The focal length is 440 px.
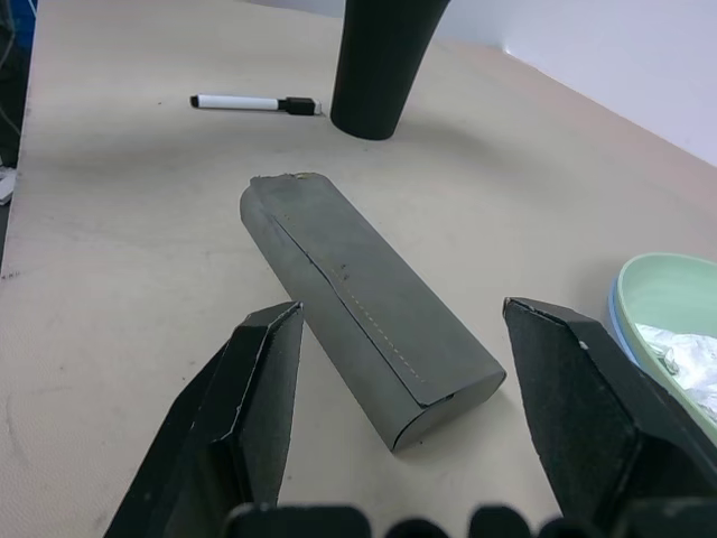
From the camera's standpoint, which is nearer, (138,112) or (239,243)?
(239,243)

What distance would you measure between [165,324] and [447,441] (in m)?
0.119

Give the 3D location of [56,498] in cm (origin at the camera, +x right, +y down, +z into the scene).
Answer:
(-8.2, 6.5, 12.2)

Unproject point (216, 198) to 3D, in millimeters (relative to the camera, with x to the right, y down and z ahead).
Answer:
(-75, -39, 246)

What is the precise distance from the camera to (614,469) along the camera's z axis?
6.3cm

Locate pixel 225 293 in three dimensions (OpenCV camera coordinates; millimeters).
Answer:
(-55, 11, 196)

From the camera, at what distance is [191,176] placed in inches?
10.13

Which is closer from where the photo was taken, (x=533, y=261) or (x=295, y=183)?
(x=295, y=183)

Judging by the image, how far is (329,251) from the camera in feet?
0.631

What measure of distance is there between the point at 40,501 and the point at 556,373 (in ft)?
0.451

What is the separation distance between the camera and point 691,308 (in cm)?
26.6

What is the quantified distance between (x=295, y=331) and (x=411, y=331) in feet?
0.250

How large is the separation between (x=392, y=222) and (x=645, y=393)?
0.219 m

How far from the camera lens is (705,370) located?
198mm

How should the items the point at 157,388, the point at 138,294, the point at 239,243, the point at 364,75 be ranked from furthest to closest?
the point at 364,75 → the point at 239,243 → the point at 138,294 → the point at 157,388

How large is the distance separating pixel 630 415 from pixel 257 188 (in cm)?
18.8

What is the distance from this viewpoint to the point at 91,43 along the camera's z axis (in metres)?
0.371

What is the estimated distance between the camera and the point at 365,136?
366 mm

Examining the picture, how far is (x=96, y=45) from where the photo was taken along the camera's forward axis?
0.372m

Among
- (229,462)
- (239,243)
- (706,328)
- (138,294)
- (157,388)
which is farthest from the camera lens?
(706,328)

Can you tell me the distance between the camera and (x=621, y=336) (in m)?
0.204

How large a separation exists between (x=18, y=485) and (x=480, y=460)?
148 millimetres

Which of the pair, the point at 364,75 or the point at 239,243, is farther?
the point at 364,75
